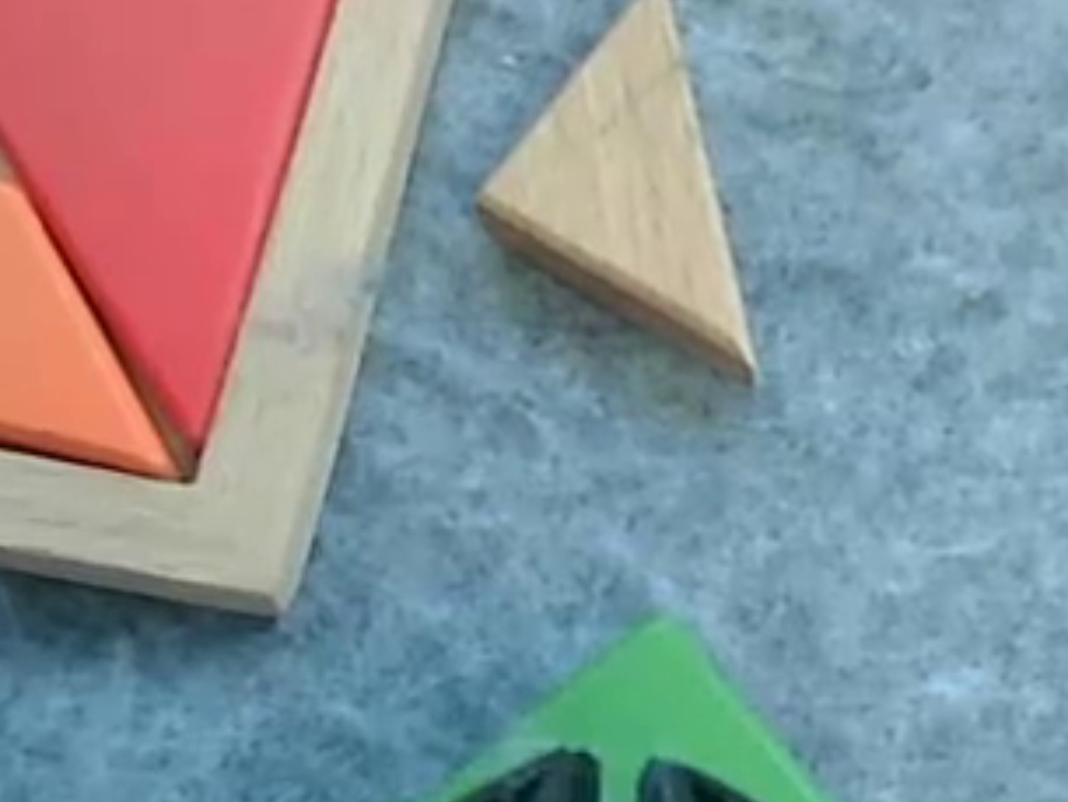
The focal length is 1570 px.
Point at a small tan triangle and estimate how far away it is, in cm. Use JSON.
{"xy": [607, 201], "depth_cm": 16.0}
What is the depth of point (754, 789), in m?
0.141
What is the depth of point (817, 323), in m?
0.166
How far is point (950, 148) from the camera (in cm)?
17.3
